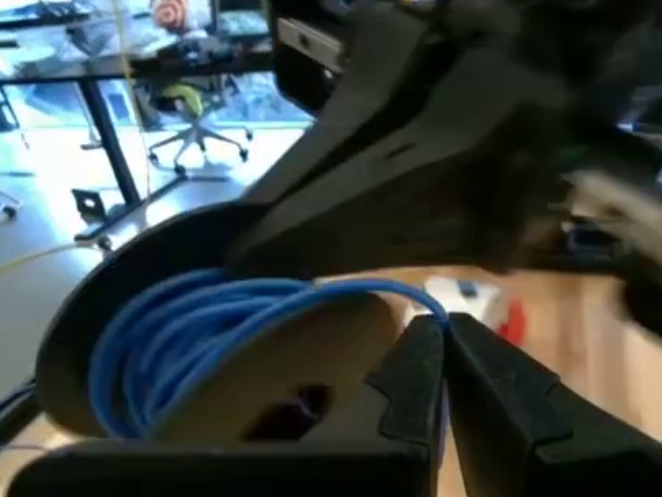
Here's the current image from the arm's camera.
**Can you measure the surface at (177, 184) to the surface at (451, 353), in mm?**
approximately 3221 millimeters

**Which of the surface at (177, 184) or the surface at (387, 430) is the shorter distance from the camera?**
the surface at (387, 430)

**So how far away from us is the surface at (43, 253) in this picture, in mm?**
approximately 2615 millimeters

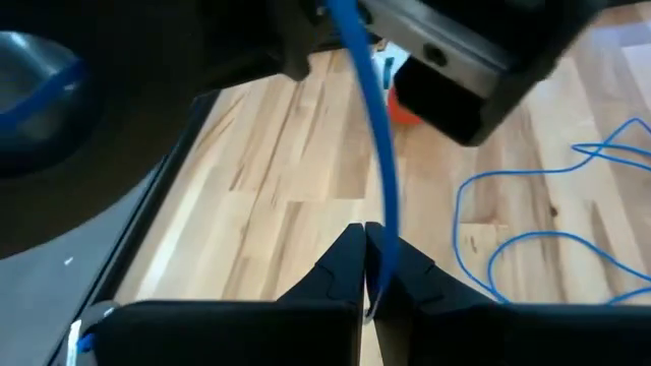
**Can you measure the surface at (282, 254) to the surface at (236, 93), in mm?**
approximately 311 millimeters

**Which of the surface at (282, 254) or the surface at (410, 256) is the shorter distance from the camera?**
the surface at (410, 256)

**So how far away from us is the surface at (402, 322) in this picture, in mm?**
approximately 66 millimeters

